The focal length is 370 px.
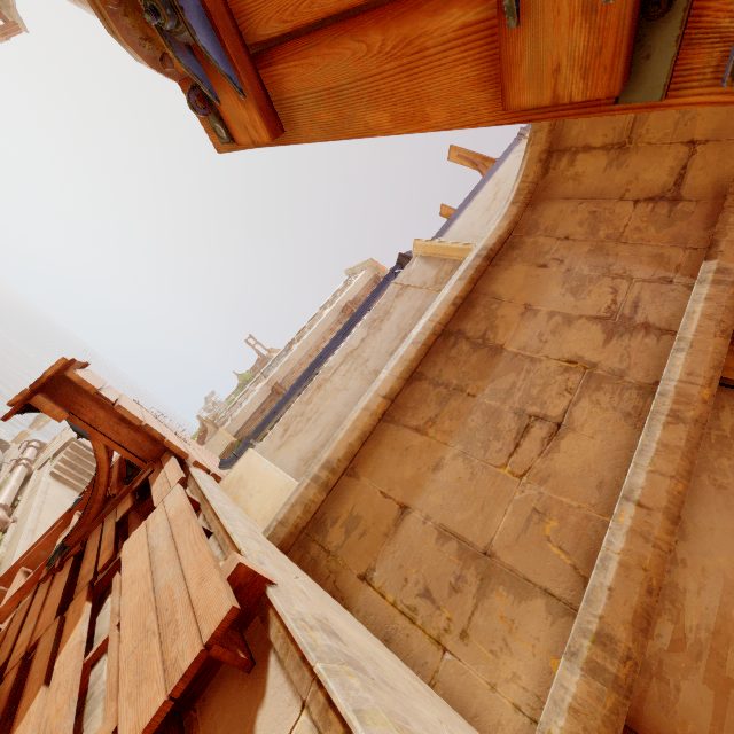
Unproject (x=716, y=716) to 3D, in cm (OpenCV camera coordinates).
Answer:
(239, 239, 251)

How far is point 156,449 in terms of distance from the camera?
167 inches

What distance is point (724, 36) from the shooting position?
0.60 m

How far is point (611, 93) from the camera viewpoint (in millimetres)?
668

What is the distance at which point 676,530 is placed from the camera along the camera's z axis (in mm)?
2479

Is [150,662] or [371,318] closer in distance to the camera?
[150,662]

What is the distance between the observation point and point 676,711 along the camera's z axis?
258 centimetres

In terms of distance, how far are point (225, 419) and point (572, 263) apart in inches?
942

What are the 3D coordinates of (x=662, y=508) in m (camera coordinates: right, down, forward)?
(2.06, 0.99, 2.56)

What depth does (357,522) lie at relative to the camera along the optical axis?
11.0ft

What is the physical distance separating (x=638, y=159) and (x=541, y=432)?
4.00m

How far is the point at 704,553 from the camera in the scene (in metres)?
3.04

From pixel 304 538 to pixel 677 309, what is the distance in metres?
4.25

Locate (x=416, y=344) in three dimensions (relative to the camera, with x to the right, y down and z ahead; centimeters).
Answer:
(59, -26, 430)

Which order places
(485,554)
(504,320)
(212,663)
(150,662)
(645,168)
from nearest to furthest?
(150,662), (212,663), (485,554), (504,320), (645,168)

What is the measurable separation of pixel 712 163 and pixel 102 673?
7.17 meters

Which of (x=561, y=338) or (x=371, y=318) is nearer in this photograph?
(x=561, y=338)

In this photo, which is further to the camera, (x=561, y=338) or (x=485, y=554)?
(x=561, y=338)

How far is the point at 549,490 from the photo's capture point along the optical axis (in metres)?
2.98

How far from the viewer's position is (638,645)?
7.20 ft

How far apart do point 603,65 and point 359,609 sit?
3363 millimetres

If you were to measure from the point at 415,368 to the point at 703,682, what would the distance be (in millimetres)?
3275

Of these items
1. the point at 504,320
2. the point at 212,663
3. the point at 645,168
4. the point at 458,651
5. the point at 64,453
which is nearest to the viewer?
the point at 212,663
